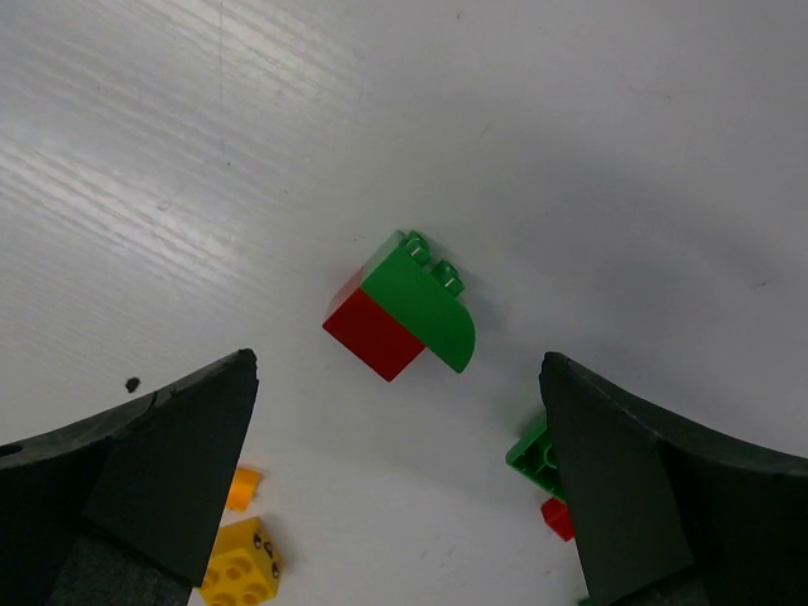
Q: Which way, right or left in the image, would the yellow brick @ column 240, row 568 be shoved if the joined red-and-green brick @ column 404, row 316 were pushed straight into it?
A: left
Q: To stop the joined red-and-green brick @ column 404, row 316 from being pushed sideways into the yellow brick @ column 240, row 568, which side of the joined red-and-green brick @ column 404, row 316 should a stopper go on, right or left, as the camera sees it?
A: left
